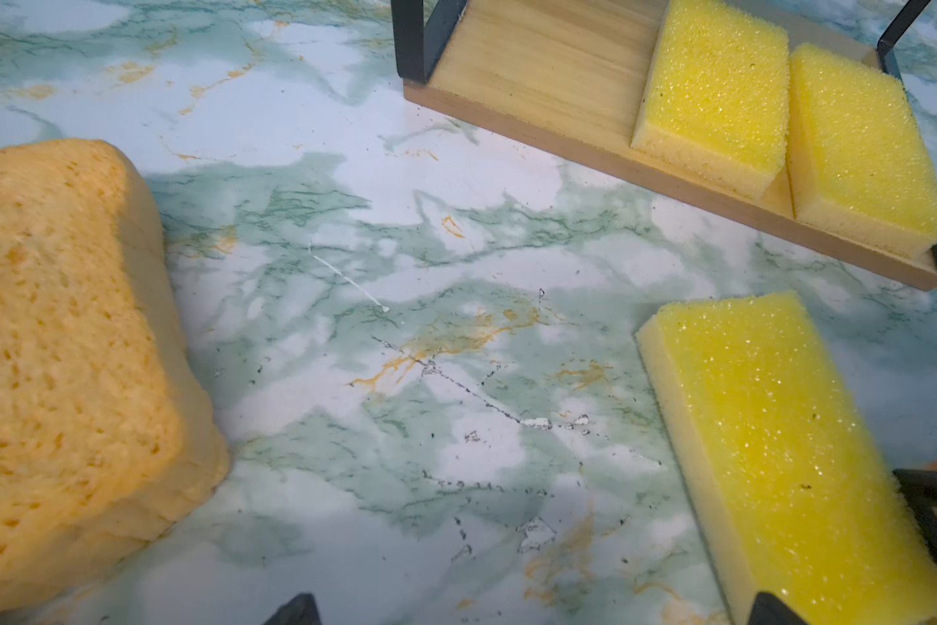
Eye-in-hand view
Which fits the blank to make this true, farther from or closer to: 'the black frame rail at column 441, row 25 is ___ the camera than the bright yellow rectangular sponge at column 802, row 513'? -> farther from
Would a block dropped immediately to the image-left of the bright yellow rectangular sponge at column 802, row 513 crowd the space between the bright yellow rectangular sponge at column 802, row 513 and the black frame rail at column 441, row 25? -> yes
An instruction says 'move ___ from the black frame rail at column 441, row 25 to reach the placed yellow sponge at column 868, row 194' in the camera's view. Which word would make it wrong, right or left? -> left
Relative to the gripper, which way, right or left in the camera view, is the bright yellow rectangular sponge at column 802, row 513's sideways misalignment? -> right
